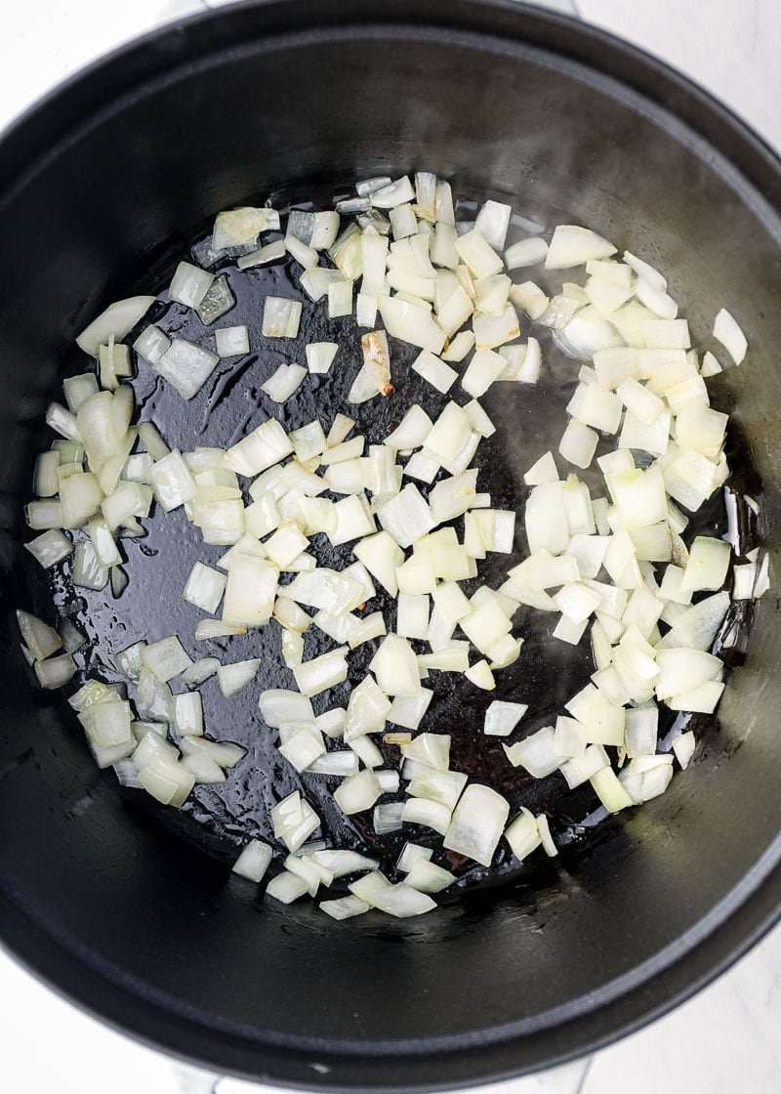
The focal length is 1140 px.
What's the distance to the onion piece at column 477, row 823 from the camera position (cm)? 31.0 cm
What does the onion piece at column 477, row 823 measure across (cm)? 1.4 cm
